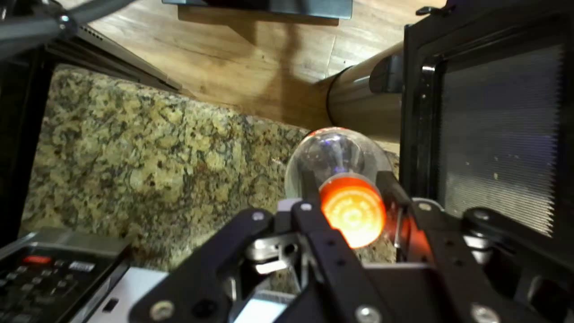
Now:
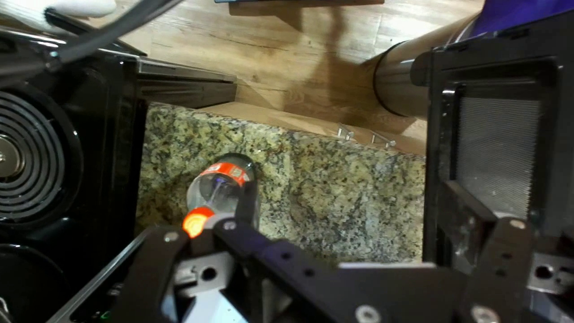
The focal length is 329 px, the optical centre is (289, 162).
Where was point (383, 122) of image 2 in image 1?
hidden
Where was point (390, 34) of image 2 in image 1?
[344, 56]
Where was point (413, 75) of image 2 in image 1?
[372, 83]
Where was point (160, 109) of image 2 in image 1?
[71, 73]
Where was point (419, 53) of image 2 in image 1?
[376, 67]
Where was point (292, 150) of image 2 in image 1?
[244, 138]
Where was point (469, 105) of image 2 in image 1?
[454, 80]
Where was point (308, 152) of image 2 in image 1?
[264, 140]
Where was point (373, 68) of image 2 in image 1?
[326, 88]
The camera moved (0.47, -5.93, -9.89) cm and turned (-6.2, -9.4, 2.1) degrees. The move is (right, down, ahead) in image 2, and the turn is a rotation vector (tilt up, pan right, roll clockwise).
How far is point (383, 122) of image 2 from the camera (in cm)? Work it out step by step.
Match in image 1: hidden, so can't triangulate
Estimated depth ≈ 136.5 cm
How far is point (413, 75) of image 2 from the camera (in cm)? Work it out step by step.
Match in image 1: (372, 83)
Lens distortion: small
With the camera's turn undone = (372, 83) rotated by (6.2, 9.4, -2.1) degrees = (433, 34)
Shift in y = 34 - 75 = -41 px
Pixels from centre = 34 - 162 = -128 px
Depth = (focal length × move down - pixels from centre × move ahead) / shift = (329 × (-5.93) - (-128) × (-9.89)) / (-41) = (-1950.97 - 1265.92) / (-41) = -3216.89 / (-41) = 78.5 cm
